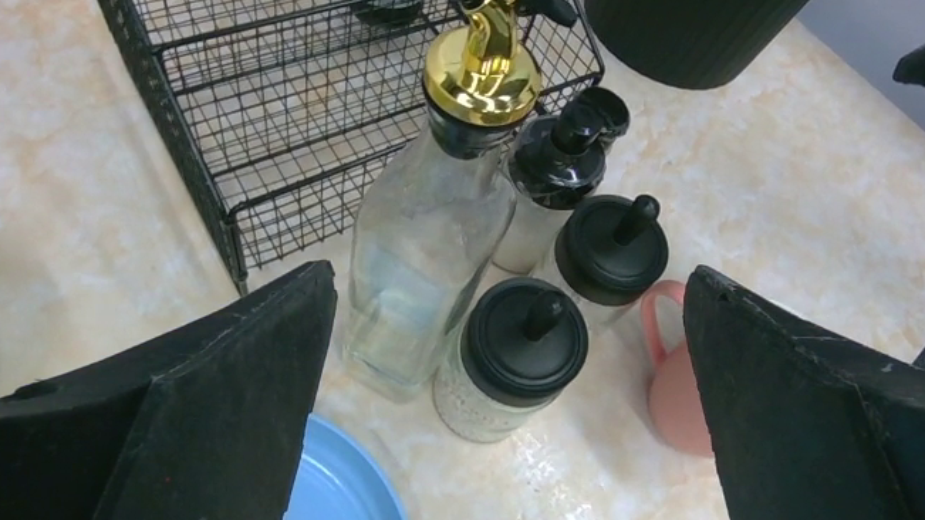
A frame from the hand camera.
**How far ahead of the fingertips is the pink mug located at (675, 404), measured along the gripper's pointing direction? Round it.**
about 6 centimeters

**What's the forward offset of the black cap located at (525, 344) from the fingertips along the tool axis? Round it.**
about 6 centimeters

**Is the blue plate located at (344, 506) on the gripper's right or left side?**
left

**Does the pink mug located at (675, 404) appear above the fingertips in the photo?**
no

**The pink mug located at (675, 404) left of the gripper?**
no

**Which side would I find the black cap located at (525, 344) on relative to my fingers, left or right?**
right

